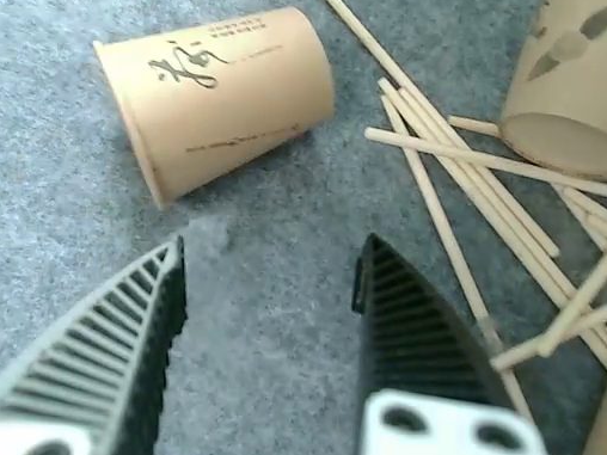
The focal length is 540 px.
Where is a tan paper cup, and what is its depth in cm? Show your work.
Position in the image: (216, 92)
Edges: (126, 125), (324, 49)
Apparent span = √((324 − 126)² + (125 − 49)²) = 212 px
True span ≈ 7.6 cm
Distance = focal length × true span ÷ apparent span = 540 × 7.6 ÷ 212 = 19.4 cm
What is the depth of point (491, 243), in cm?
23.9
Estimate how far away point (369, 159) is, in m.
0.24
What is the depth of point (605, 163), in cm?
20.6
